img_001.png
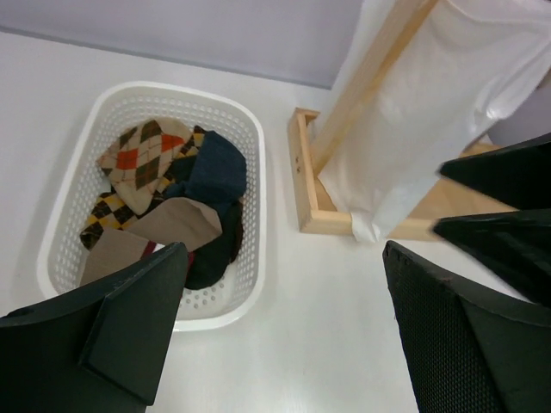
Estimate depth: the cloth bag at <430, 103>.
0.368 metres.
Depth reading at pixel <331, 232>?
0.555 metres.
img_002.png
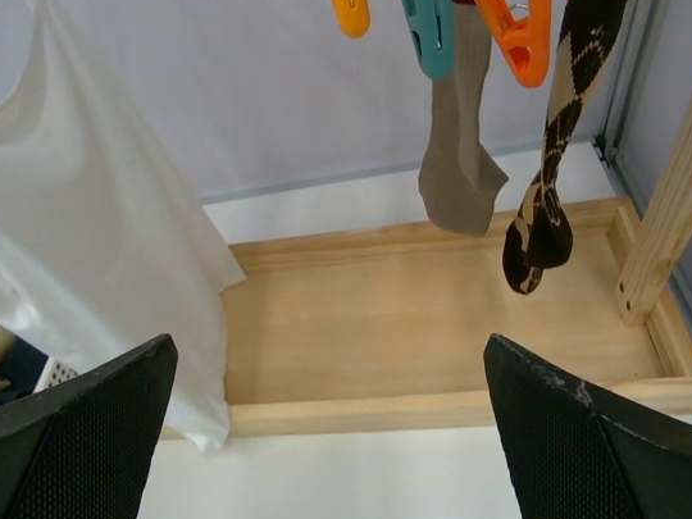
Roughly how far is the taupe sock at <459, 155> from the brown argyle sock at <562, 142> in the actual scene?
0.105 metres.
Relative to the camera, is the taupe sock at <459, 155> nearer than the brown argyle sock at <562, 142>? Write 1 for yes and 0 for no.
0
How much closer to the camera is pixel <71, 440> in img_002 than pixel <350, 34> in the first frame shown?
0.609 metres.
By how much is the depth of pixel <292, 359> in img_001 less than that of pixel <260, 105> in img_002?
0.253 metres.
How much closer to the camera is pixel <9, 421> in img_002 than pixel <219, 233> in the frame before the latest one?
0.383 metres.
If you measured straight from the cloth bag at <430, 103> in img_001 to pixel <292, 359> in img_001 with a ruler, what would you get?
0.357 metres.
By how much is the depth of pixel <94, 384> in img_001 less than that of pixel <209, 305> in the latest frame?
0.508 metres.
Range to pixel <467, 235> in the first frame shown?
0.202 metres.
